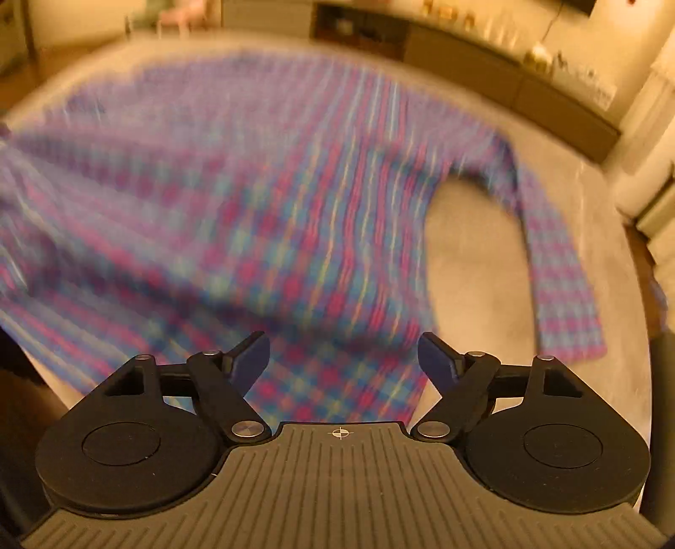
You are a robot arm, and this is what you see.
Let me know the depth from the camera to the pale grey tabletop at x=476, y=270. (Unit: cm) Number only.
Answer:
27.7
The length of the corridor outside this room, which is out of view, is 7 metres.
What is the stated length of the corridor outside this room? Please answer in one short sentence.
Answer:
The corridor is stated to be 7 metres long.
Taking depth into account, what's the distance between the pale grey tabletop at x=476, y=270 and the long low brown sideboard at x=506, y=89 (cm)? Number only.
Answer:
144.5
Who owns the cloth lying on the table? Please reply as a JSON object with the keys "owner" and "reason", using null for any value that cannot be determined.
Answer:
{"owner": null, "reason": "The photo does not show who owns the cloth."}
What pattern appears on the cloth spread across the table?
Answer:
A multicoloured plaid check
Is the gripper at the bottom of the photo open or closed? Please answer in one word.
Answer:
Open
